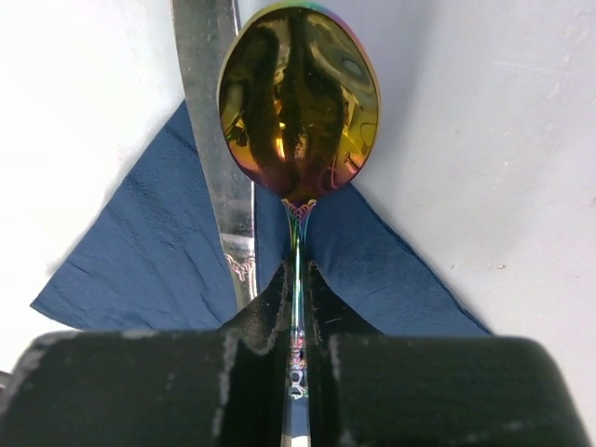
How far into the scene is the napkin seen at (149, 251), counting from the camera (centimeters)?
I'd estimate 16.7 cm.
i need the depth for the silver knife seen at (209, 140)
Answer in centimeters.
Approximately 12.2 cm.
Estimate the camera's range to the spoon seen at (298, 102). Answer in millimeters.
About 96 mm from the camera.
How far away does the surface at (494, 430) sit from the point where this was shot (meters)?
It's 0.029 m away.
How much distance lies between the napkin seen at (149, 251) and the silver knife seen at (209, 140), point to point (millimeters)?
Around 72 mm.
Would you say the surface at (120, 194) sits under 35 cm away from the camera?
yes
